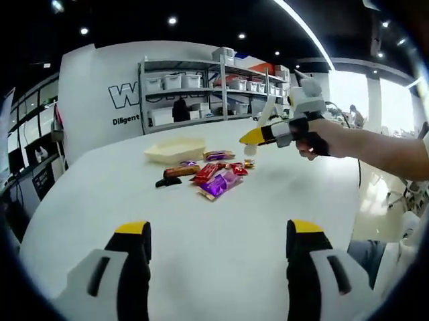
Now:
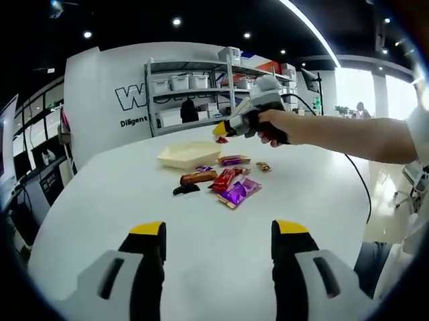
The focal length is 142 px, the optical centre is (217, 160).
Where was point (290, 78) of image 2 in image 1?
[283, 80]
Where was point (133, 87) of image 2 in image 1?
[126, 85]
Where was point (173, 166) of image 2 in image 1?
[159, 161]
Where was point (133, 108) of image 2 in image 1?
[125, 106]
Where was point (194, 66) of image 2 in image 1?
[188, 66]
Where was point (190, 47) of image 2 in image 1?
[184, 47]
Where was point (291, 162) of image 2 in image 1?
[277, 158]
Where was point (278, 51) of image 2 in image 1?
[272, 53]
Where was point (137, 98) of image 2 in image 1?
[129, 97]
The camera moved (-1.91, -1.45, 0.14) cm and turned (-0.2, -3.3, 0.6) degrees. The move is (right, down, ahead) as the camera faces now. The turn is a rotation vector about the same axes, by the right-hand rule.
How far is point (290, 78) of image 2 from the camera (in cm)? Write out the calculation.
Match in image 1: (283, 80)
Lens distortion: too large to triangulate
Depth ≈ 357.5 cm
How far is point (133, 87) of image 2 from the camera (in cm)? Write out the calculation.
Match in image 1: (126, 85)
Lens distortion: too large to triangulate
Depth ≈ 198.8 cm
